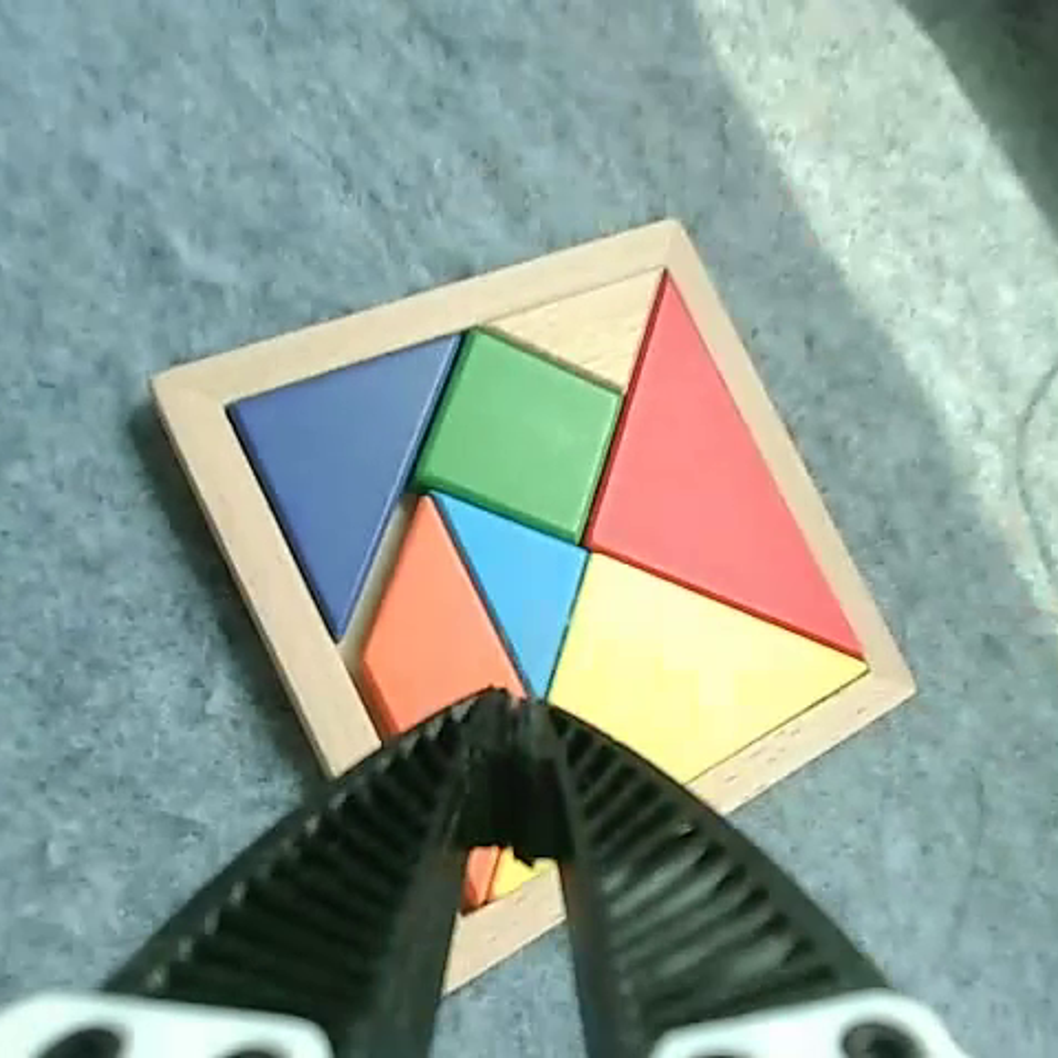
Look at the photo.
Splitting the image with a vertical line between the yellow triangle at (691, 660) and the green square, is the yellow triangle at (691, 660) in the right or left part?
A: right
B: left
A

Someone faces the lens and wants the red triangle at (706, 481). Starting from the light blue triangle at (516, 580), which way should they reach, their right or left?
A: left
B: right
A

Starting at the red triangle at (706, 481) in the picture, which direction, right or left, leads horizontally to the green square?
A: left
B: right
A

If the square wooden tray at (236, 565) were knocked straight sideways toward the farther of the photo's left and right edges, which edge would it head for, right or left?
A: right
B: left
A

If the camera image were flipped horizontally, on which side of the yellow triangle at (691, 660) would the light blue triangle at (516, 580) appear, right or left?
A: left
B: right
B

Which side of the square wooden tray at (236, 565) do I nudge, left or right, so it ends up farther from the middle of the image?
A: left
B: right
B

